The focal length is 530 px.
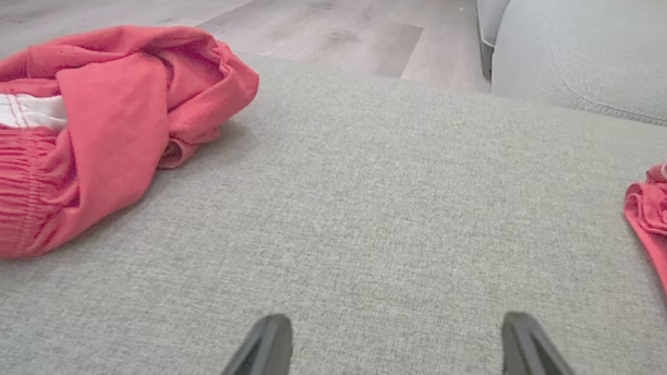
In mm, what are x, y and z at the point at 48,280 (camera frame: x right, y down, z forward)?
(-105, 35, 205)

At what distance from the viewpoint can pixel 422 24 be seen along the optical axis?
2.434 meters

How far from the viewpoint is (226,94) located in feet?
0.941

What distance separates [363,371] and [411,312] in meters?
0.034

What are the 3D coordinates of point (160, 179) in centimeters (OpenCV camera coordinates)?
(-8.1, -0.3, 26.7)

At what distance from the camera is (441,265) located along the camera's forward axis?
0.220 m

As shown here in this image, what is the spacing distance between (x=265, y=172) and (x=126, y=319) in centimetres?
11.0

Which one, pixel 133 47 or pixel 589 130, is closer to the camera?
pixel 133 47

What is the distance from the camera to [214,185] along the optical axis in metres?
0.264

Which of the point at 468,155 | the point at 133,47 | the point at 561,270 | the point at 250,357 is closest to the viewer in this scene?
the point at 250,357

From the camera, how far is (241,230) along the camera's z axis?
0.768 ft

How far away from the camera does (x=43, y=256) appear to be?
0.216 meters

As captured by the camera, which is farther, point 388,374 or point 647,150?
point 647,150

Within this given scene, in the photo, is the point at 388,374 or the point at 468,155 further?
the point at 468,155

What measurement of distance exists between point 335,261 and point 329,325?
3.6 cm

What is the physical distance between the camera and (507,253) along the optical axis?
0.228m

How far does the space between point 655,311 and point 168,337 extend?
189 millimetres

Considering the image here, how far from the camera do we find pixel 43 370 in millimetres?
173

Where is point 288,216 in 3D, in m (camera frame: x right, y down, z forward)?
(-0.020, 0.013, 0.246)

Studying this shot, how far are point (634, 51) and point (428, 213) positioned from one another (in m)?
0.631

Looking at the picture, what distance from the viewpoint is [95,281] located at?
0.206 metres

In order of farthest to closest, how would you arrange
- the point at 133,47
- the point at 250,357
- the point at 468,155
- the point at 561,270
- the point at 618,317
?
1. the point at 468,155
2. the point at 133,47
3. the point at 561,270
4. the point at 618,317
5. the point at 250,357

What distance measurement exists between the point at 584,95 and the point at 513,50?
502 millimetres
